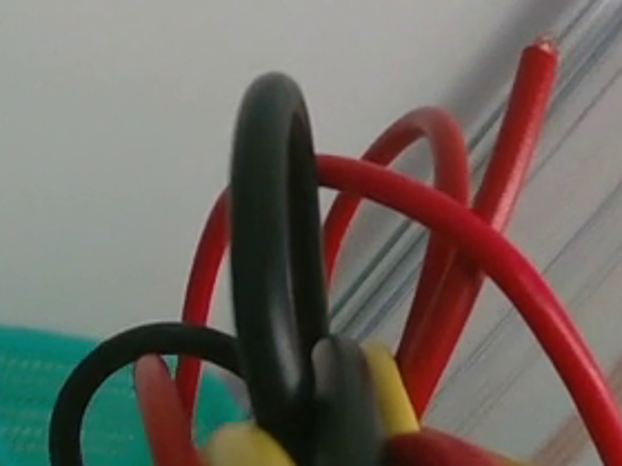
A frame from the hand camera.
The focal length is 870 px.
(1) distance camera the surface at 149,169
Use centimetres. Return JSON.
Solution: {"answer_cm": 74}
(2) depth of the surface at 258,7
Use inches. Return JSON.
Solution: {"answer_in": 27}
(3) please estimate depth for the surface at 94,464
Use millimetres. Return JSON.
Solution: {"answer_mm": 740}
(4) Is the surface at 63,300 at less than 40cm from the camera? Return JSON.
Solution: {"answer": false}
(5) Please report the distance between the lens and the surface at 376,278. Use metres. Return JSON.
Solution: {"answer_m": 0.92}
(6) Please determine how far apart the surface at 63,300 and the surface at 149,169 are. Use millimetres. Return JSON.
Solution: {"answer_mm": 153}
